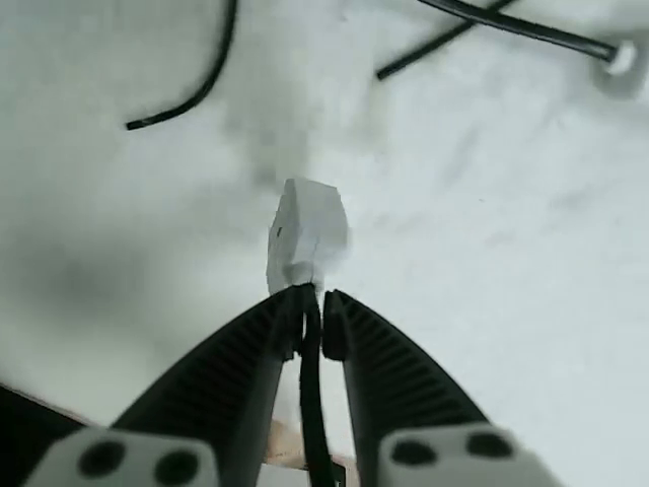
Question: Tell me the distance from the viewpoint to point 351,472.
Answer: 10.0 inches

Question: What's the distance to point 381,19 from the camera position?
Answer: 7.0 inches

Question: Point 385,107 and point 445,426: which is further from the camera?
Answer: point 385,107

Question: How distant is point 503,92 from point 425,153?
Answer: 1.5 inches

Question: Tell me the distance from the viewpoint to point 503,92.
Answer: 7.3 inches

